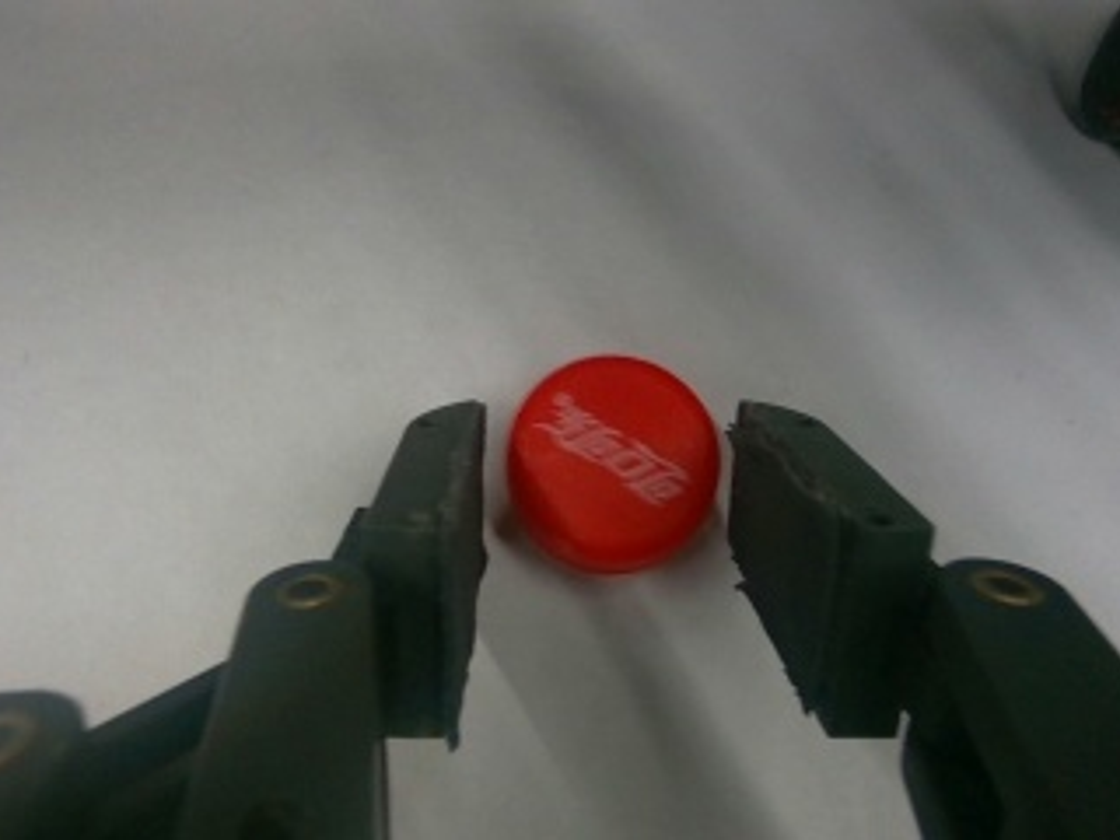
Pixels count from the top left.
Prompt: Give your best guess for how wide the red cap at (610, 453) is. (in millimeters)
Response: Looks like 25 mm.

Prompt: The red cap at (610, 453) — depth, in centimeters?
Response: Maybe 9.0 cm.

